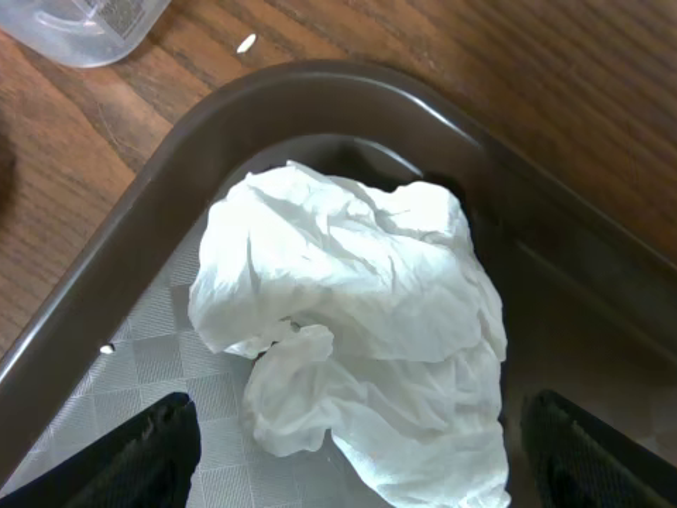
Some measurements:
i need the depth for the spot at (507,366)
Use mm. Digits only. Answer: 124
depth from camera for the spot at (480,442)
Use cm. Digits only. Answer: 9.9
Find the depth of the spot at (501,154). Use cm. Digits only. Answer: 11.4
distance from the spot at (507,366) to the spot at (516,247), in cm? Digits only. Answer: 3.3
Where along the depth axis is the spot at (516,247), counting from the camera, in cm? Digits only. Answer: 12.5
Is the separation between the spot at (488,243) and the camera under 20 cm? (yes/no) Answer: Yes
